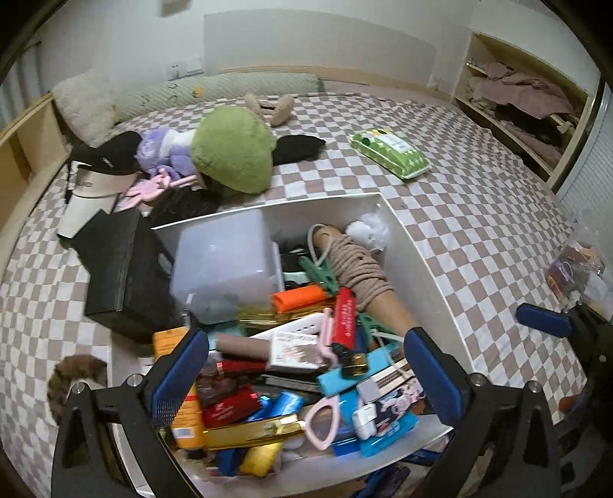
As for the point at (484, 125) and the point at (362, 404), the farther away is the point at (484, 125).
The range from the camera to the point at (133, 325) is 14.9 cm.
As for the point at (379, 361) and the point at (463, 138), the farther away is the point at (463, 138).
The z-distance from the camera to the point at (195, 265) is 19.6 cm.
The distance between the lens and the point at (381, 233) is 26.9 cm.
